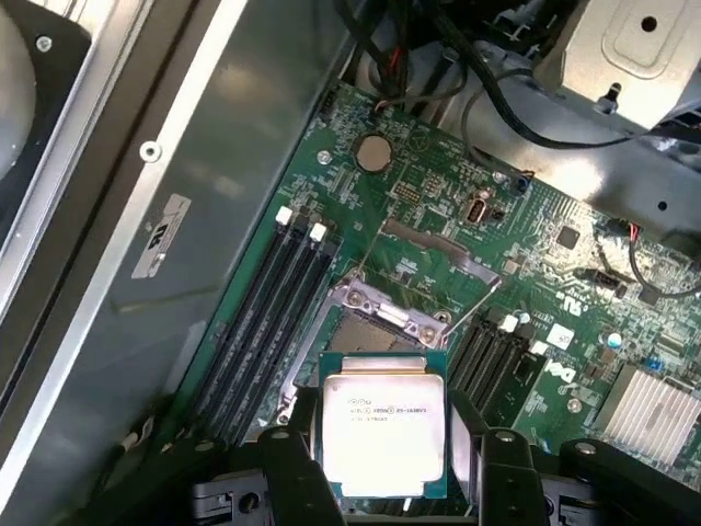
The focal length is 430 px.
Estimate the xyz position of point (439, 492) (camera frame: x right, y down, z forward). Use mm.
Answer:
(28, 69, 131)

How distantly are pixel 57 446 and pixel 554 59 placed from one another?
219 mm

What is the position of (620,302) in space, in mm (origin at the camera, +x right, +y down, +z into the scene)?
(158, 20, 249)

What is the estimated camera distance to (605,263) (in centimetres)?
24.8

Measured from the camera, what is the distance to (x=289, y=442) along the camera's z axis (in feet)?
0.328

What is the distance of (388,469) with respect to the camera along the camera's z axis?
0.432 ft

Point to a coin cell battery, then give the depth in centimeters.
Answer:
(372, 151), 24.3 centimeters

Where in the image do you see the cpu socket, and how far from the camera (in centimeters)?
[366, 339], 24.5 centimeters

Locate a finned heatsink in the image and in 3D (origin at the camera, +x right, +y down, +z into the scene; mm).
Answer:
(650, 408), at (170, 79, 241)

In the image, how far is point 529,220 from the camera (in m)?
0.248

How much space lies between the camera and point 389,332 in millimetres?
245

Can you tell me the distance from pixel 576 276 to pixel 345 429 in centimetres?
18.2

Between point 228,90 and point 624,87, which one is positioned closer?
point 228,90

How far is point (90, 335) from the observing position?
0.103 metres

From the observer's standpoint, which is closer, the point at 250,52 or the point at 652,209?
the point at 250,52

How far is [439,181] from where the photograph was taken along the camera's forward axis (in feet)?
0.815

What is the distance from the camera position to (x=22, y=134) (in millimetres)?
259

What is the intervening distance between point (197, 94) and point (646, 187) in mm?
271

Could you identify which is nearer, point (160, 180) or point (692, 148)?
point (160, 180)

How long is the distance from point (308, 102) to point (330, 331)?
129 millimetres
